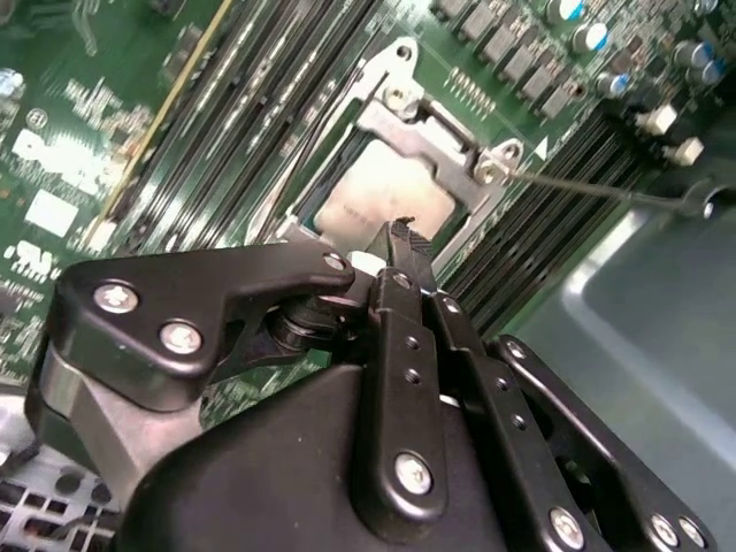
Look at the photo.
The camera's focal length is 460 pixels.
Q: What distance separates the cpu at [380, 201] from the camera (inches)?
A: 6.5 in
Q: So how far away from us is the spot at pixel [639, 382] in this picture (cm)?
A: 15.8 cm
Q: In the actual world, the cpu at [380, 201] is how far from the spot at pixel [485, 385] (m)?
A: 0.090 m
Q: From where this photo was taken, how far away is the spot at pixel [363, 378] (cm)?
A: 8.8 cm
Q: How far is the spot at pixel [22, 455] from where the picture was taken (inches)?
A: 8.1 in
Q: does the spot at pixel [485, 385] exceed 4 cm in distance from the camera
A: yes
